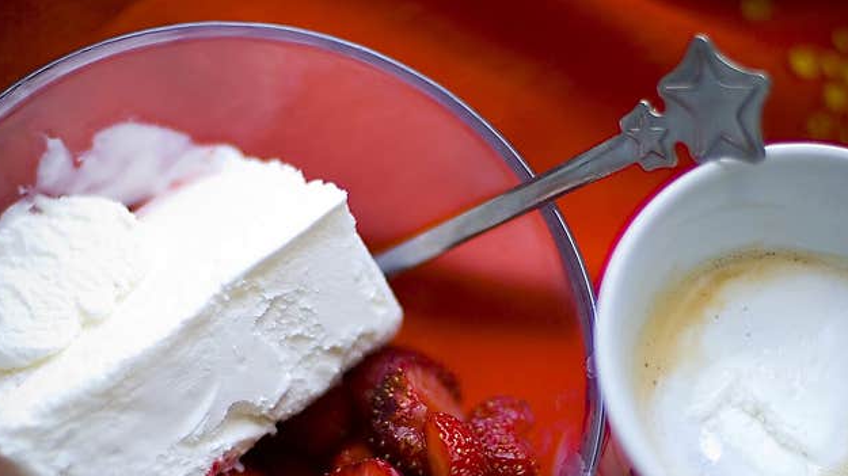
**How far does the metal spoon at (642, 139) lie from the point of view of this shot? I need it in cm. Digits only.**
32.1

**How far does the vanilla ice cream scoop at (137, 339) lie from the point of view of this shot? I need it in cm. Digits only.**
32.4

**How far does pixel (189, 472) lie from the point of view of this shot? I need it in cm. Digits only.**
33.5

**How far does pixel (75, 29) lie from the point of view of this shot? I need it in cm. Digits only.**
37.0

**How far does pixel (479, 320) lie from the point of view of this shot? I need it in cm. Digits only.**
37.2

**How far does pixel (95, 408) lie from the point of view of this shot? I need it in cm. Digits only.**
32.2

